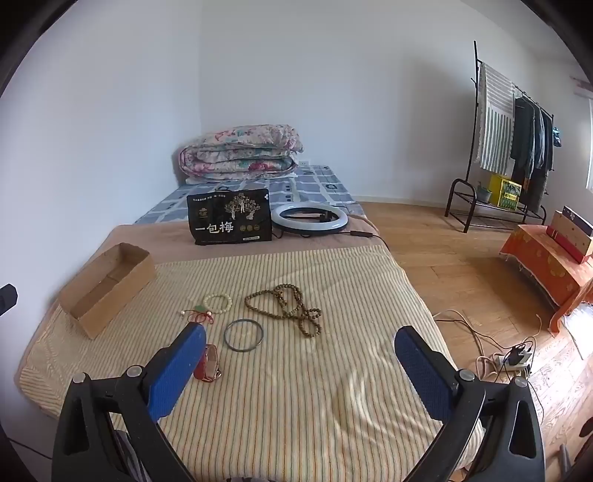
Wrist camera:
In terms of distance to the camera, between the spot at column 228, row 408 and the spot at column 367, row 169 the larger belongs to the spot at column 367, row 169.
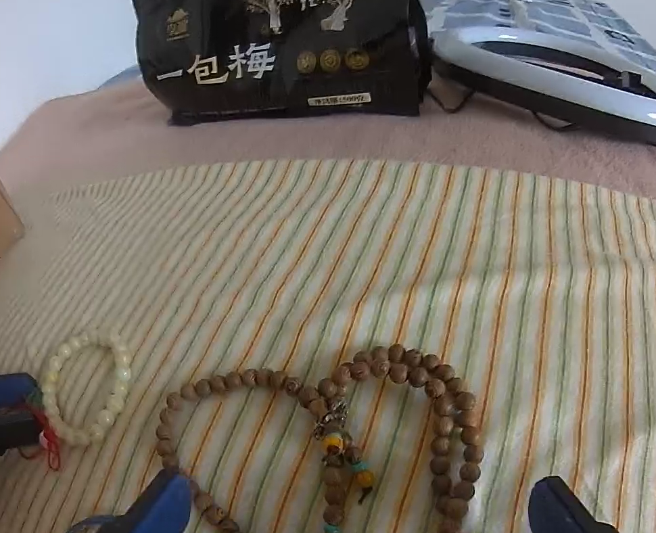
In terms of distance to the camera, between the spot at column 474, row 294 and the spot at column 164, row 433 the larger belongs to the spot at column 474, row 294.
